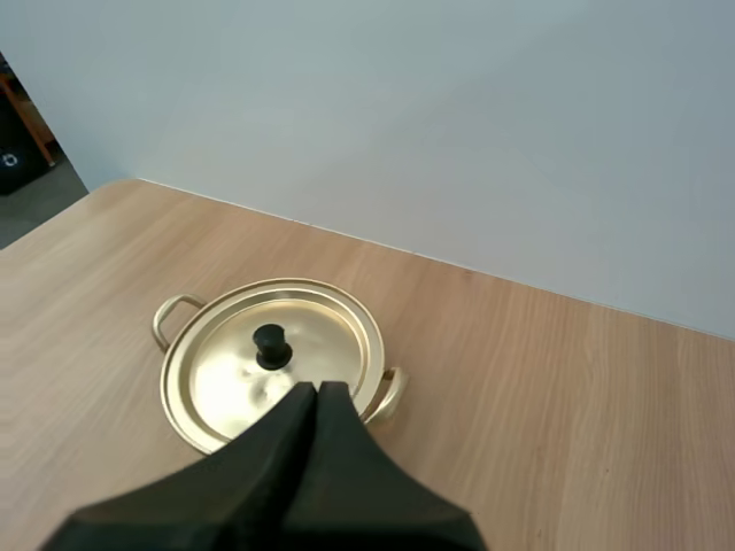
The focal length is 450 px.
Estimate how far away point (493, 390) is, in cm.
40.3
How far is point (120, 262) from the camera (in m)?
0.543
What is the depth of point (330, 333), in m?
0.369
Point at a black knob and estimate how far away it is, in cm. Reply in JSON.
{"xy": [269, 338], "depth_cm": 32.8}
